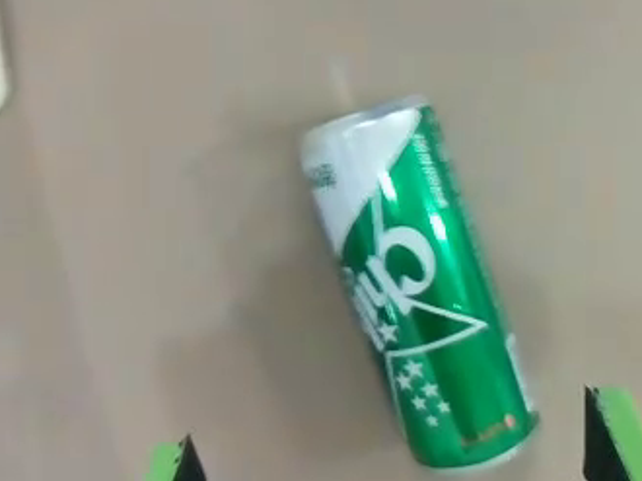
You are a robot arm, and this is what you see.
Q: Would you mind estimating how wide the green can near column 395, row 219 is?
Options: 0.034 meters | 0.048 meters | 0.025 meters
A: 0.048 meters
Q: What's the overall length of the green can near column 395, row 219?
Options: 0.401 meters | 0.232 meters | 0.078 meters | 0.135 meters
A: 0.135 meters
